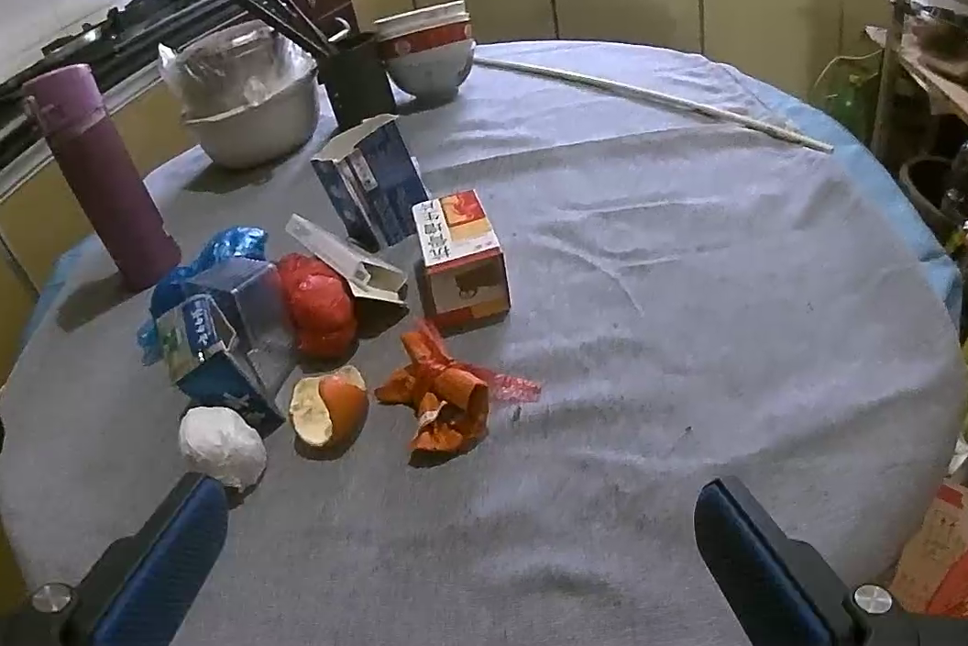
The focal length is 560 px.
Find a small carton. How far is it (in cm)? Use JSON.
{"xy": [459, 242], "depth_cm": 34.6}
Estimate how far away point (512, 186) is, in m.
0.467
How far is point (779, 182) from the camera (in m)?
0.404
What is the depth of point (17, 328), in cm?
58.2
